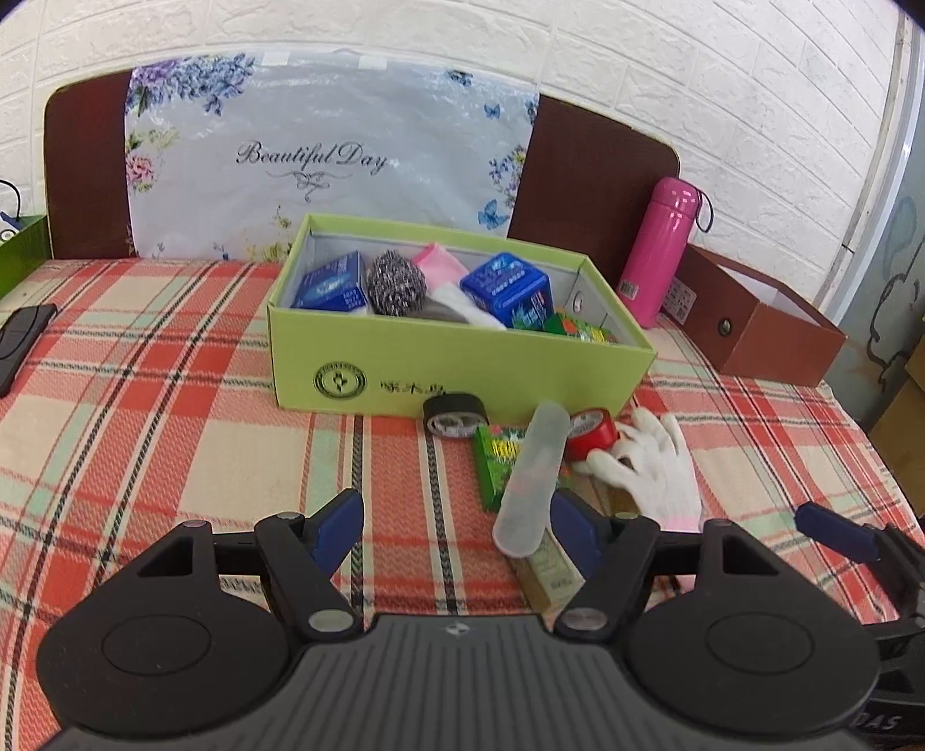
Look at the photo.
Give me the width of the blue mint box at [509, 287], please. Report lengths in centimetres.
7.0 centimetres
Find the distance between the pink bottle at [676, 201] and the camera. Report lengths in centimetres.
43.5 centimetres
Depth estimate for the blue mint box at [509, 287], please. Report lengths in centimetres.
32.3 centimetres
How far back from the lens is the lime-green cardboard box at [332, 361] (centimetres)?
26.9 centimetres
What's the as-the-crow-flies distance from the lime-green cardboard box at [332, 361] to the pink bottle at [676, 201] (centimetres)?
43.7 centimetres
